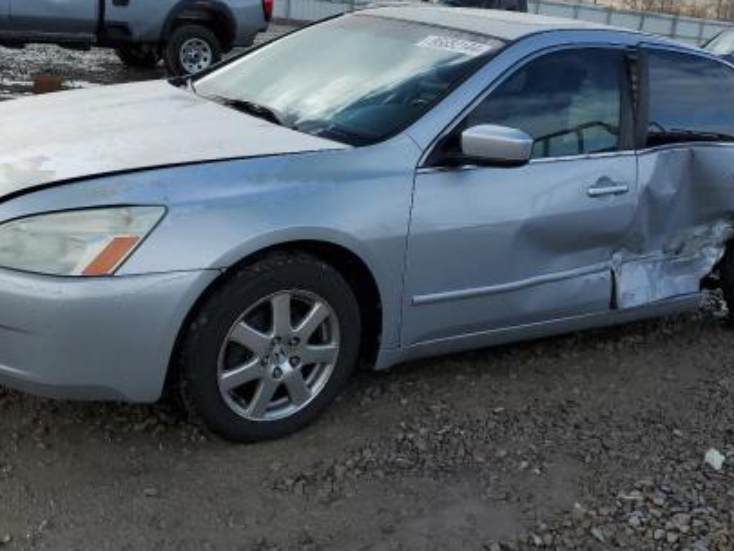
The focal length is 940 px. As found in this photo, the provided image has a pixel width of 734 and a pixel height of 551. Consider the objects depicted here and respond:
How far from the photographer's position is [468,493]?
129 inches

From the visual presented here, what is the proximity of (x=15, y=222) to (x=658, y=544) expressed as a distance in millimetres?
2322

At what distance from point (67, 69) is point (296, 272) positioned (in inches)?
425

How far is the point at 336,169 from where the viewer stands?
335 centimetres

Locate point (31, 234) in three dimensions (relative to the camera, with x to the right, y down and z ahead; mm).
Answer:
(-1056, -129, 2926)

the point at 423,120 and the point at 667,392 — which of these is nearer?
the point at 423,120

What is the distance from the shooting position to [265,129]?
3642 mm

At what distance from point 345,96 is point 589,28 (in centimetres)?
129

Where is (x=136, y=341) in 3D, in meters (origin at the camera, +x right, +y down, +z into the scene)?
(-0.73, 0.21, 2.95)

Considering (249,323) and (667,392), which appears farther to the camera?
(667,392)

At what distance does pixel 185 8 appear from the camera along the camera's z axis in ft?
40.1

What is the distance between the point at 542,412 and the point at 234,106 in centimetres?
185

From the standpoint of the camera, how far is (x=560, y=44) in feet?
13.4

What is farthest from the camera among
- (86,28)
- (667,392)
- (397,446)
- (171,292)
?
(86,28)

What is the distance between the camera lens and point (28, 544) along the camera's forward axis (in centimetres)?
273

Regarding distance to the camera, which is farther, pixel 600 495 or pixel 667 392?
pixel 667 392

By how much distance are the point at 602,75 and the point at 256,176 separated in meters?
1.88

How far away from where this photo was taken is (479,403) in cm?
393

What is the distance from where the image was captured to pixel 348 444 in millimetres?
3479

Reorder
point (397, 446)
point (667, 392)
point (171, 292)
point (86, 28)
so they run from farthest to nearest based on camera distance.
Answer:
1. point (86, 28)
2. point (667, 392)
3. point (397, 446)
4. point (171, 292)

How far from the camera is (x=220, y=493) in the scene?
308cm

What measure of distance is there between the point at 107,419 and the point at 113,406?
101mm

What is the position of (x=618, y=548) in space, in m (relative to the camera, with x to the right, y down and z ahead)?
(0.81, 0.88, 3.06)
